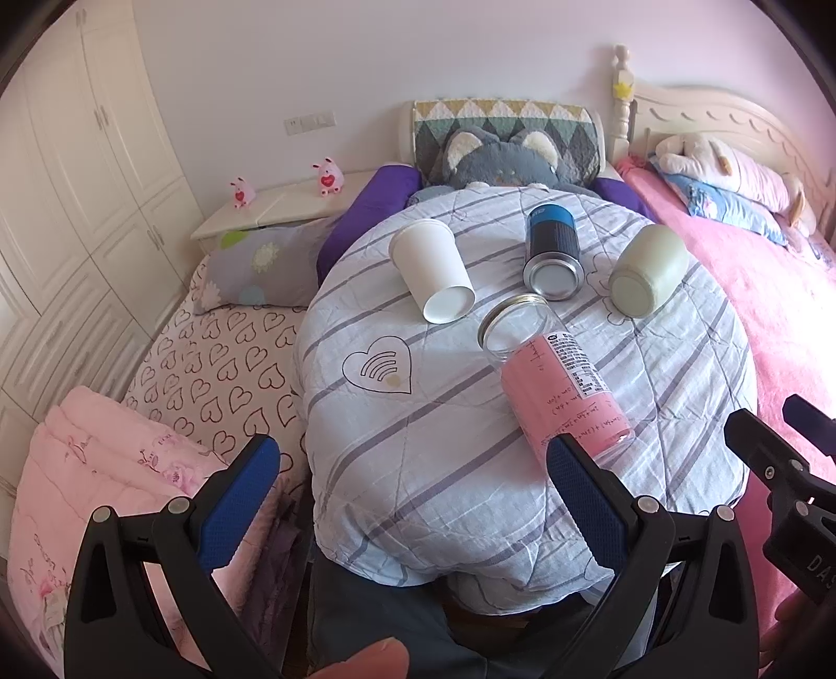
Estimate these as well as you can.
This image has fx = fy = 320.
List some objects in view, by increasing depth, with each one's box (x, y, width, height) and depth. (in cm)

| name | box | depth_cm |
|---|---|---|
| pink labeled plastic jar | [478, 294, 156, 172] | 18.8 |
| light green cup | [609, 224, 80, 94] | 24.7 |
| blue and black can | [524, 204, 60, 97] | 28.9 |
| white paper cup | [389, 219, 86, 105] | 30.1 |
| purple cushion | [589, 177, 69, 46] | 77.2 |
| purple cushion | [317, 165, 104, 120] | 87.8 |
| gray plush toy | [443, 126, 122, 63] | 88.6 |
| gray pillow | [195, 216, 142, 98] | 101.9 |
| pink pig figurine | [312, 157, 32, 39] | 116.9 |
| pink pig figurine | [230, 177, 26, 32] | 132.8 |

